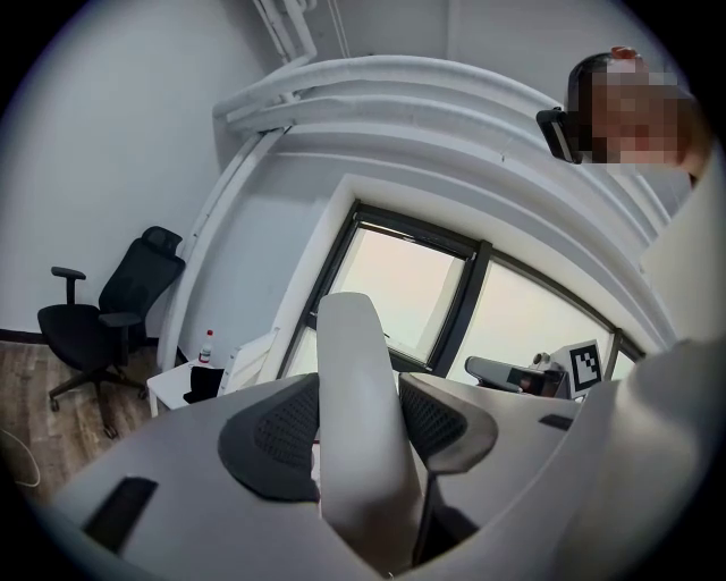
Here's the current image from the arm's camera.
Query: distance from camera to pixel [425, 141]? A rough figure will do.
Result: 70 cm
Query: In terms of depth, which comes first from the camera: pixel [402, 182] or pixel [285, 198]?
Result: Pixel [402, 182]
Query: What's the depth to pixel [395, 283]? A rough figure will do.
Result: 113 cm
Query: Calculate the distance from pixel [348, 195] to pixel [285, 198]. A rough figure will do.
Result: 42 cm
Query: Is pixel [390, 210] less than 210 cm from the camera?
Result: Yes
Query: What depth would a depth sensor at the camera report for pixel [348, 195]? A rough figure will do.
Result: 105 cm
Query: How far away from the viewer does pixel [203, 241] sit? A rough figure will do.
Result: 84 cm
Query: Judging from the image, how far is pixel [425, 141] from pixel [395, 283]? A rough figure will do.
Result: 86 cm
